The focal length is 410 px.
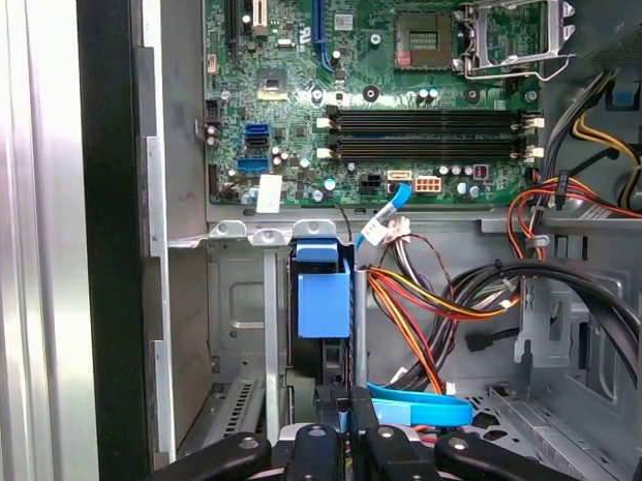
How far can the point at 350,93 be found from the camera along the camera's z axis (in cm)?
29.9

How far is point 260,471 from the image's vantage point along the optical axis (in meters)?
0.10

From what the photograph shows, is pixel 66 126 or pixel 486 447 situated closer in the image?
pixel 486 447

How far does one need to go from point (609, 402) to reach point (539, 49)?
24.1 centimetres

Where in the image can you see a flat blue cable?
(423,408)

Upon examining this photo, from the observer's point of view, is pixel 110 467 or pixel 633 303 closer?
pixel 110 467

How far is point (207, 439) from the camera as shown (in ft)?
0.74

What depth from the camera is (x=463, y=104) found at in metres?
0.30

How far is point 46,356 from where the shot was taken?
1.061 ft

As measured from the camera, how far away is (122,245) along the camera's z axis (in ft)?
0.48

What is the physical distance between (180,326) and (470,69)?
26.5 centimetres

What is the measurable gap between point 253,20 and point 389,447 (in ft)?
0.91

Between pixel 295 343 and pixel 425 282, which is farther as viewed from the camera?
pixel 425 282

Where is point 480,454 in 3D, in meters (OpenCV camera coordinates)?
(0.040, 0.053, 0.100)

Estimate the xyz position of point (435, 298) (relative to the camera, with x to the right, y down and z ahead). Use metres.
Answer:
(0.069, 0.035, 0.246)

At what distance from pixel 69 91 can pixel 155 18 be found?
21.4 centimetres

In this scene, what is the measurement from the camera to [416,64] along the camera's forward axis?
29.7 centimetres

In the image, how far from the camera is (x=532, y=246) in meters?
0.28
